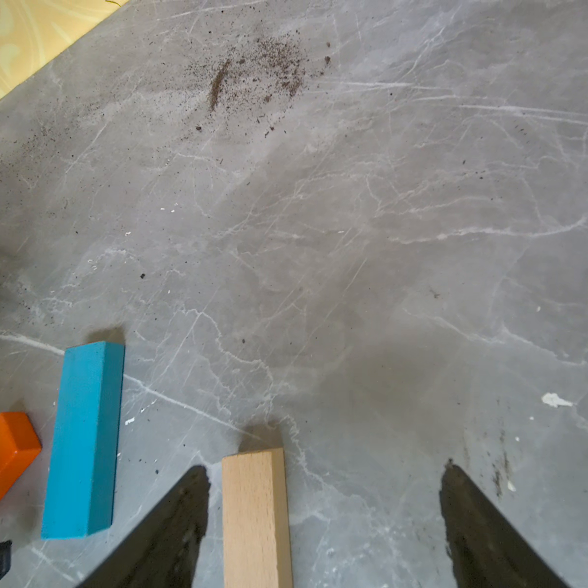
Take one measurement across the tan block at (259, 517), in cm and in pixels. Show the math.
Real span ≈ 2.9 cm
Edges: (222, 519), (288, 517)
Apparent span = √((288 - 222)² + (519 - 517)²) = 66 px
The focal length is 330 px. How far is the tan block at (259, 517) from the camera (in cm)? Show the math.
Depth = focal length · real span / apparent span = 330 · 2.9 / 66 = 14.5 cm
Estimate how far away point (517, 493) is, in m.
0.130
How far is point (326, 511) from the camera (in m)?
0.147
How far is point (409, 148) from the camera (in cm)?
18.4
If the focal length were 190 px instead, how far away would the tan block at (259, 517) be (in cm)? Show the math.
Depth = focal length · real span / apparent span = 190 · 2.9 / 66 = 8.3 cm
